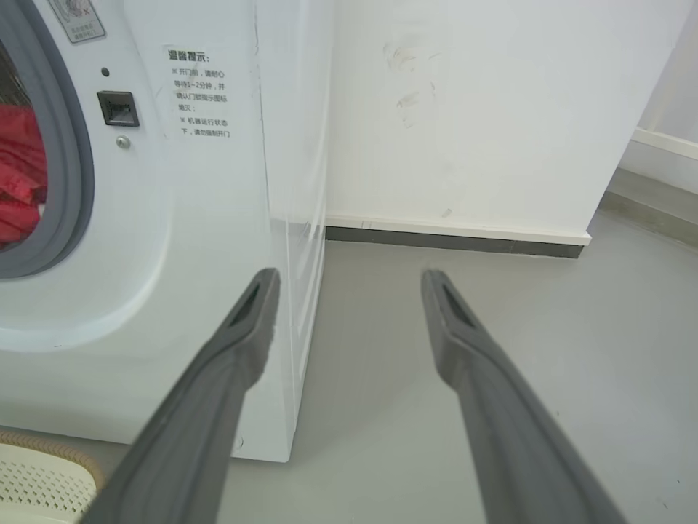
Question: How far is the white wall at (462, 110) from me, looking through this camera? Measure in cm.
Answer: 76.3 cm.

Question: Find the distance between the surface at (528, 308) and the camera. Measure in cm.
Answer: 80.9 cm.

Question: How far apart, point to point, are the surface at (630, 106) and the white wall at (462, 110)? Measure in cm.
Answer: 34.7 cm.

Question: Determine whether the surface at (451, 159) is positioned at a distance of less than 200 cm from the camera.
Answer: Yes.

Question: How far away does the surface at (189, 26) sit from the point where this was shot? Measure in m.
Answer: 0.182 m.

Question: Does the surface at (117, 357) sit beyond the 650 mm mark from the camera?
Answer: No.

